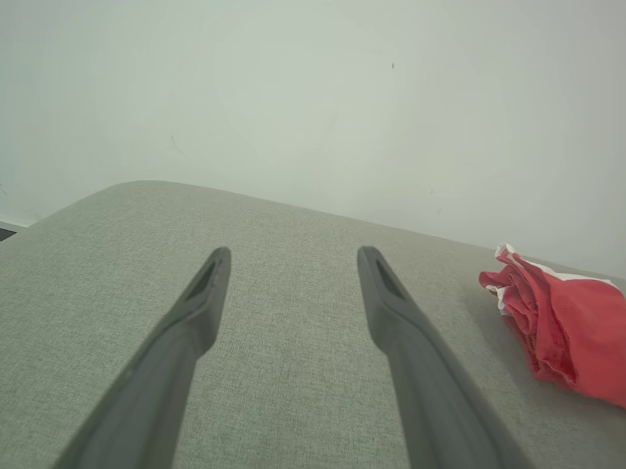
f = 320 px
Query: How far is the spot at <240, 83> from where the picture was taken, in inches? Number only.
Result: 24.3
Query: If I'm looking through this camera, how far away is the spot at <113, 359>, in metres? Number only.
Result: 0.211
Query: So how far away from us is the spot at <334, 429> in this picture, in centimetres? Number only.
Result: 20.5
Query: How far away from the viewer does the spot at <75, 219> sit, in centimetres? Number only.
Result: 36.5
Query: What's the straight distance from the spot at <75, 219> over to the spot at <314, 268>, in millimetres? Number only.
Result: 299
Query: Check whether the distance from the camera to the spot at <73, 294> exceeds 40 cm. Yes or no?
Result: no
